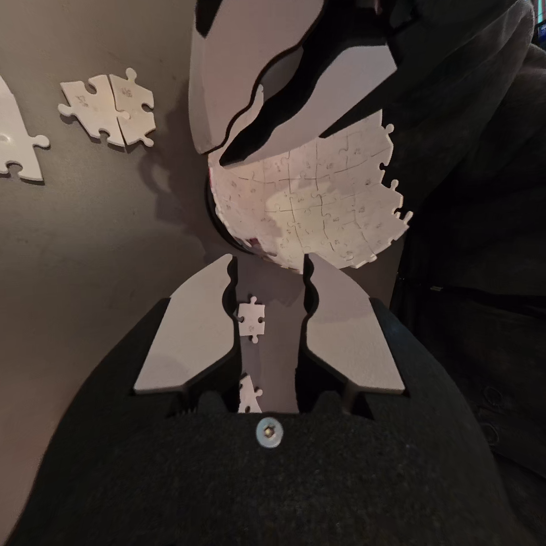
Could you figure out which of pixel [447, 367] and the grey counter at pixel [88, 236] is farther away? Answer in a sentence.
Pixel [447, 367] is deeper.

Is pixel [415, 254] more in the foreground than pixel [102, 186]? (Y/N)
N

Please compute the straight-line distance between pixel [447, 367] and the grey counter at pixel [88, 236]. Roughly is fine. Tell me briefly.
Looks like 418 mm.

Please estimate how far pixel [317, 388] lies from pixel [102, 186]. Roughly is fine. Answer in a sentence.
It comes to 159 mm.

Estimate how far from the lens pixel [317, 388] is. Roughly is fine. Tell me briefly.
72 mm or so.

